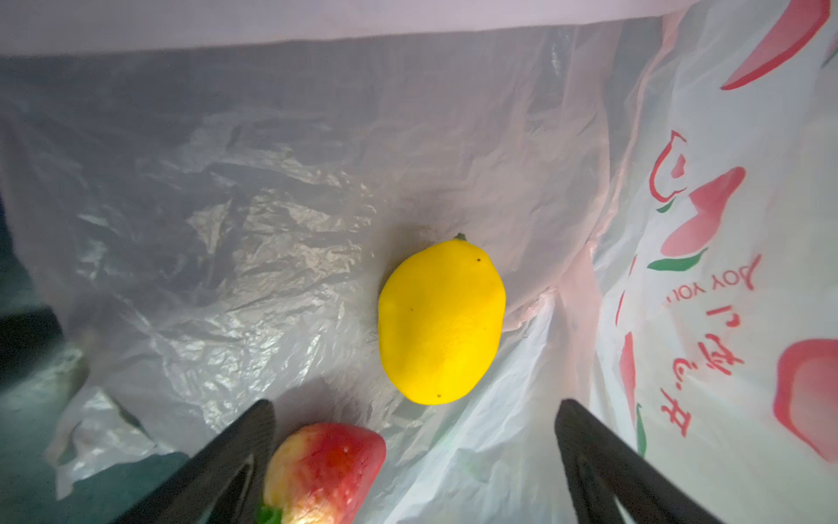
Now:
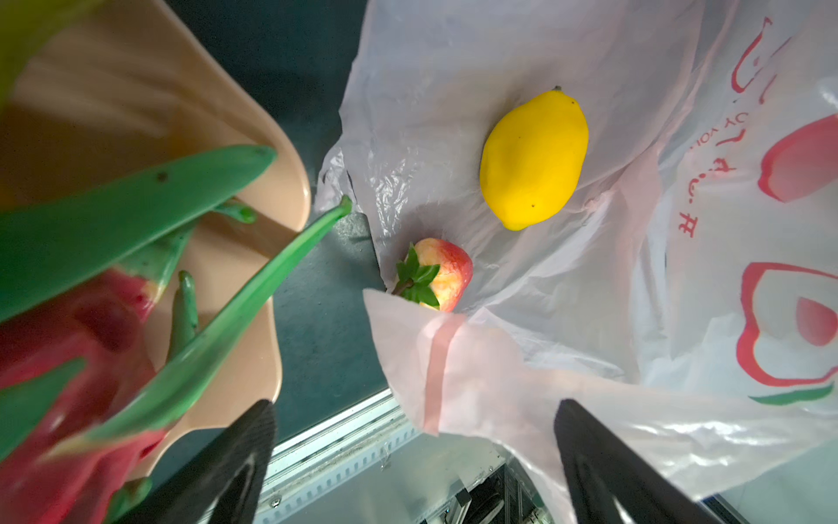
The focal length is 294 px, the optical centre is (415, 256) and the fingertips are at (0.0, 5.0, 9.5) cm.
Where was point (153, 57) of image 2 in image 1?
out of view
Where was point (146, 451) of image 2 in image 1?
out of view
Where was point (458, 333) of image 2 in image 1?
out of view
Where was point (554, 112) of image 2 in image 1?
[455, 277]
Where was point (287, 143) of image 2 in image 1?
out of view
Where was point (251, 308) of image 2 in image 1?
out of view
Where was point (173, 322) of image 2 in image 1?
out of view
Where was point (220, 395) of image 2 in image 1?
out of view
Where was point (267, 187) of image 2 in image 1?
out of view
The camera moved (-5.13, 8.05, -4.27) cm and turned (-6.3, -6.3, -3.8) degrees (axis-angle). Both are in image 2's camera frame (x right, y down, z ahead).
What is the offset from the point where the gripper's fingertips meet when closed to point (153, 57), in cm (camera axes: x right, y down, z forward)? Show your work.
In image 1: out of view, so can't triangulate
Depth ≈ 7.8 cm
Right of the camera ≈ -7.0 cm
Down from the camera ≈ -5.0 cm
From the fingertips = (right, down, depth) − fingertips = (-7.0, -5.0, 7.8) − (0.0, 5.0, 9.5) = (-7.0, -10.0, -1.7) cm
Would the fingertips close on that exact spot? no
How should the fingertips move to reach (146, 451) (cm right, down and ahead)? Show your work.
In image 1: out of view, so can't triangulate
Depth ≈ 9.7 cm
Right of the camera ≈ -8.9 cm
Down from the camera ≈ 6.1 cm
From the fingertips = (right, down, depth) − fingertips = (-8.9, 6.1, 9.7) − (0.0, 5.0, 9.5) = (-8.9, 1.1, 0.2) cm
Would the fingertips close on that exact spot? no
